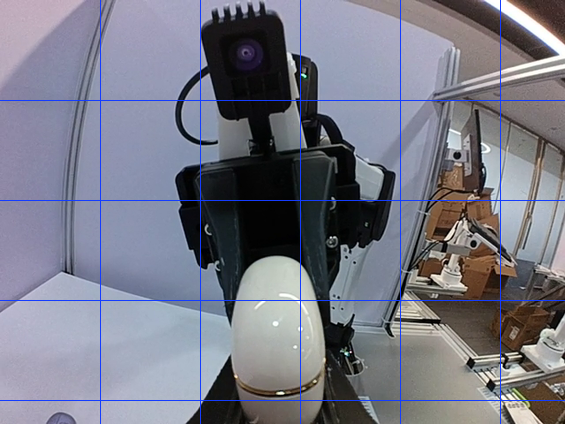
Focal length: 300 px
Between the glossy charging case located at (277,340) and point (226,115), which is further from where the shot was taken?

Farther: point (226,115)

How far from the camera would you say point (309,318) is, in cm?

6.9 cm.

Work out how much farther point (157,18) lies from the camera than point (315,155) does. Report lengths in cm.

My estimate is 52.2 cm.

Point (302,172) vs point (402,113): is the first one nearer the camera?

Yes

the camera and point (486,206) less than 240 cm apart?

No

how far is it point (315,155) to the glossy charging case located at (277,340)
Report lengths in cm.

10.8 cm

